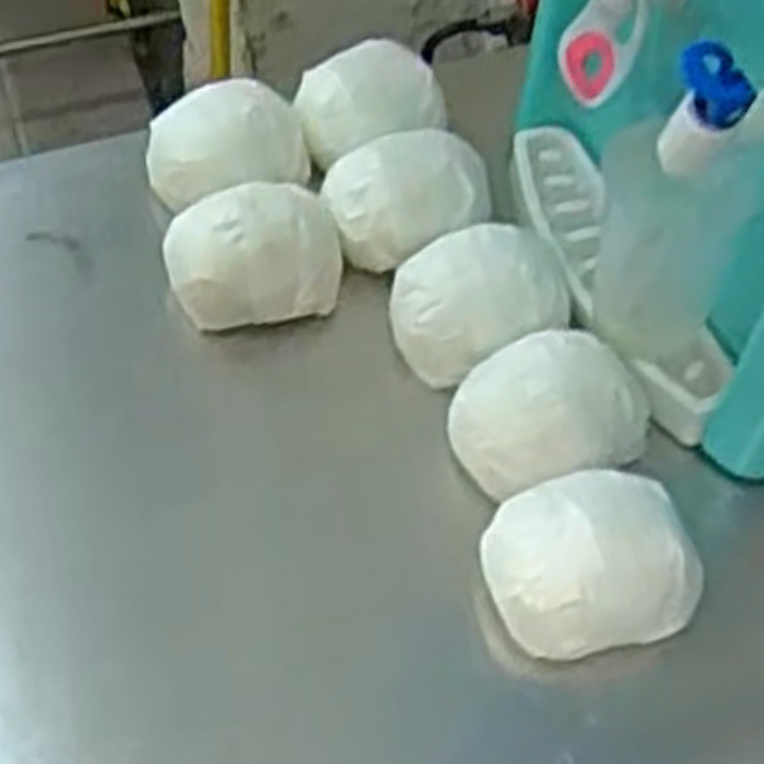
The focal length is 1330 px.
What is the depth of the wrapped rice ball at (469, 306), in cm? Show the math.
Edge pixels: (394, 346), (556, 259)
Actual size ~ 10.2 cm
Size in the image = sqrt((556 - 394)**2 + (346 - 259)**2) = 184 px
Depth = focal length * actual size / size in the image = 1330 * 10.2 / 184 = 73.7 cm
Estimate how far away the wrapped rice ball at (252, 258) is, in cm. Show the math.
Edge pixels: (162, 258), (343, 258)
Actual size ~ 10.4 cm
Size in the image = 343 - 162 = 181 px
Depth = focal length * actual size / size in the image = 1330 * 10.4 / 181 = 76.4 cm
